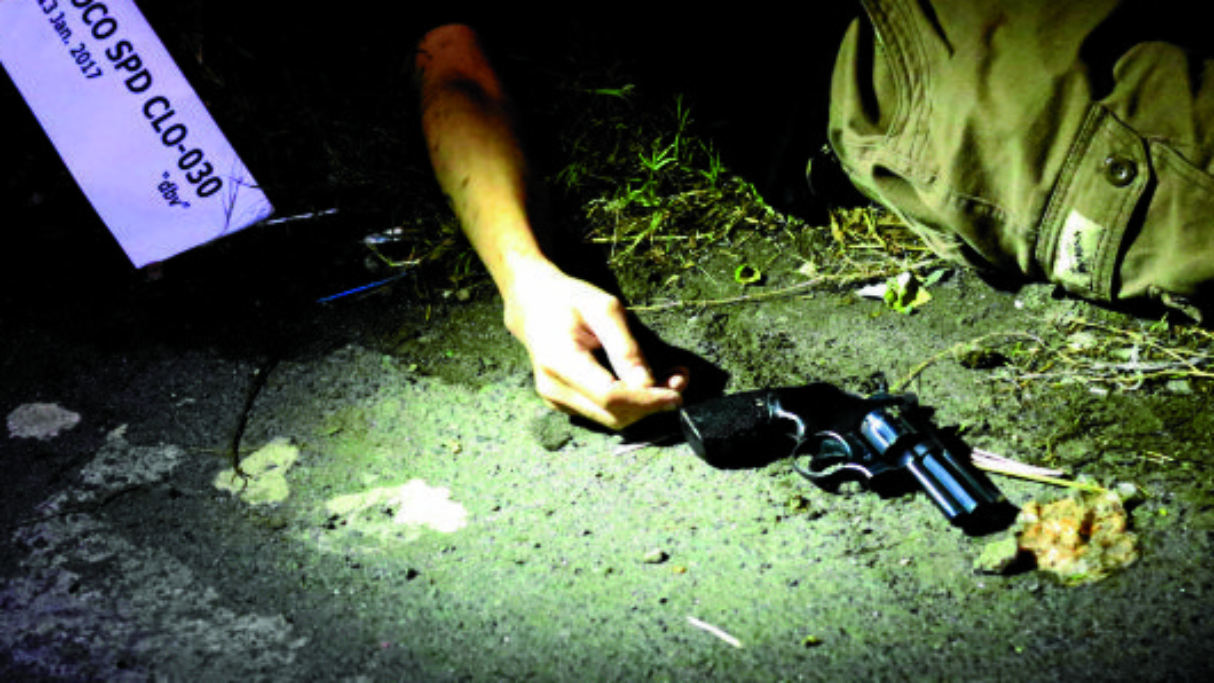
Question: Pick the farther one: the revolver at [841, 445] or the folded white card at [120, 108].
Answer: The folded white card.

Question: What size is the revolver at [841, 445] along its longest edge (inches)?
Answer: About 7.7 inches.

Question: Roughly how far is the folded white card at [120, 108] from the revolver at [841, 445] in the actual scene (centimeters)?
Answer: About 61.4 centimeters.

